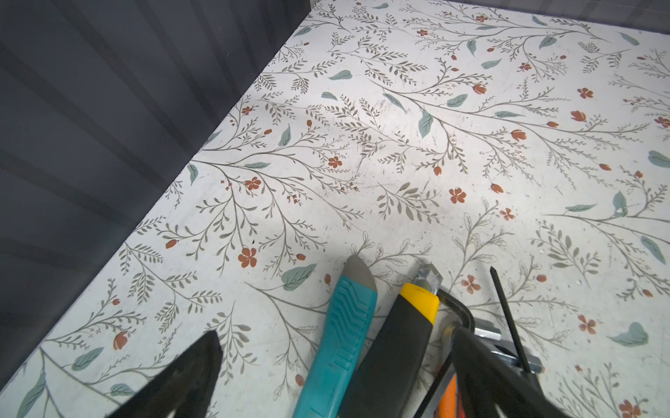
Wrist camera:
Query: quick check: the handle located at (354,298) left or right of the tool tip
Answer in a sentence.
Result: Pretty sure it's right.
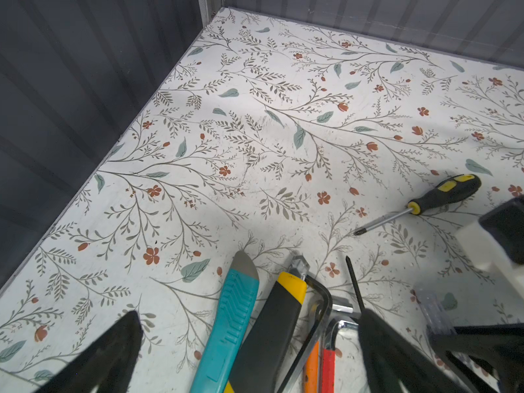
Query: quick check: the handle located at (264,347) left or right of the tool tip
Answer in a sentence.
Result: Pretty sure it's right.
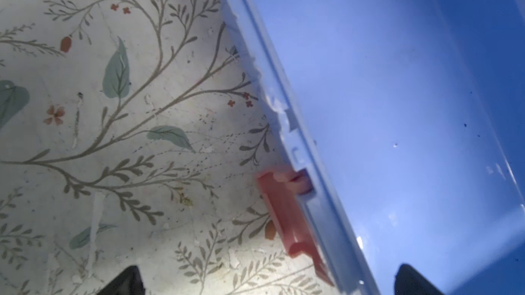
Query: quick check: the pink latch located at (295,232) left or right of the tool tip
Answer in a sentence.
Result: Pretty sure it's right.
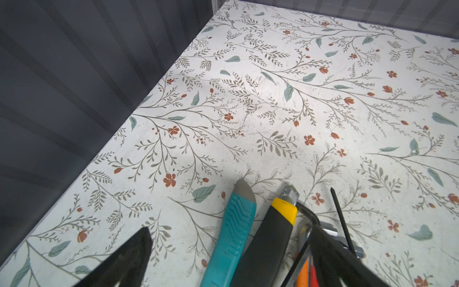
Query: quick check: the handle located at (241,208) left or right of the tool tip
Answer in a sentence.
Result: Pretty sure it's right.
